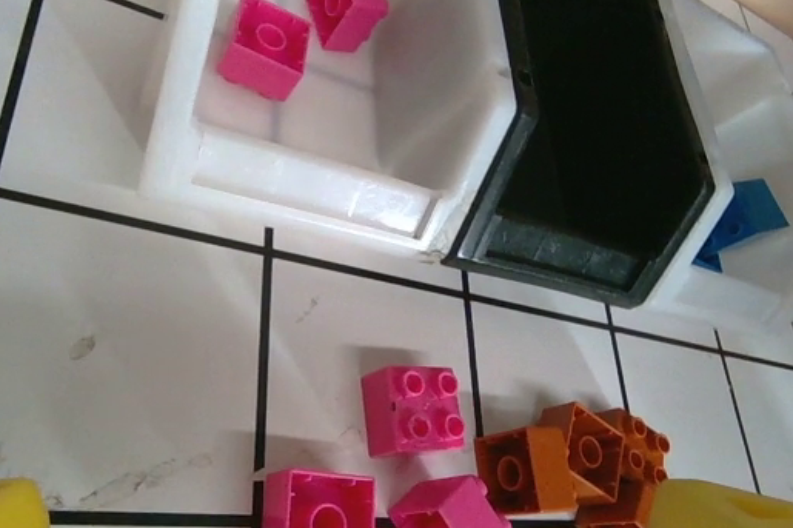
If the pink brick at (444, 517) were pushed sideways until it fit snugly against the magenta brick at (264, 59), which way would it travel in the photo, left or right? Answer: Left.
Were the photo reflected across its horizontal midline, where would the magenta brick at (264, 59) end up, right or left? Answer: Left.
Does nudging the pink lego at (317, 521) on its left side, as the camera sees it, move it farther or closer, relative to the pink brick at (444, 517)? Answer: Closer.
Which side of the photo, bottom or top, should a crop start from so that the pink brick at (444, 517) disappears before the magenta brick at (264, 59)? Answer: Bottom.
